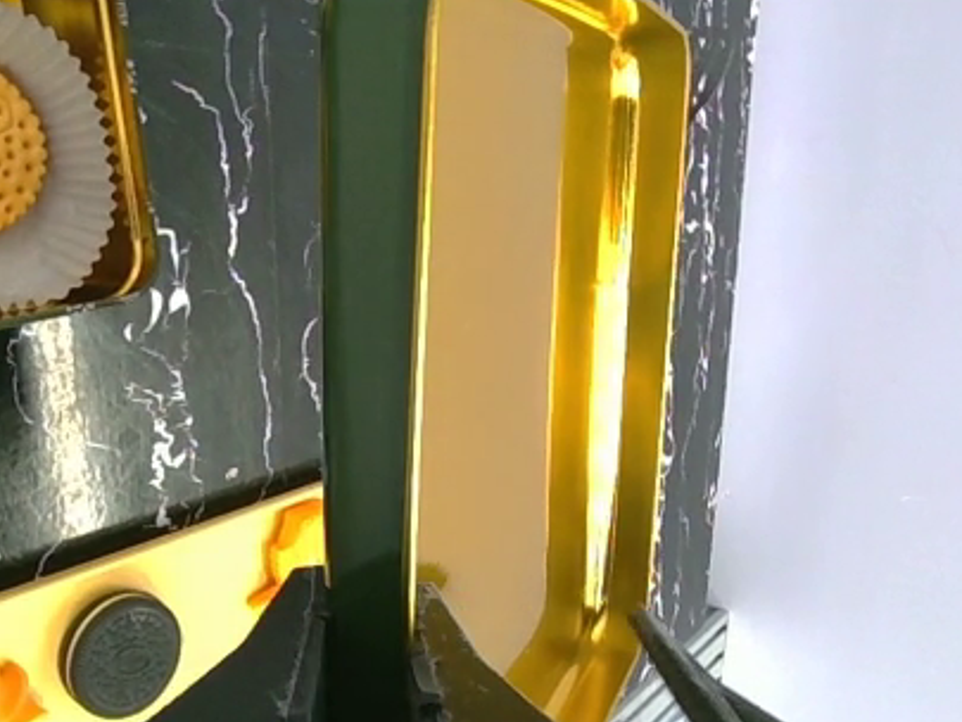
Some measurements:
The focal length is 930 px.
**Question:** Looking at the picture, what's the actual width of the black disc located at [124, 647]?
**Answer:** Approximately 4.4 cm.

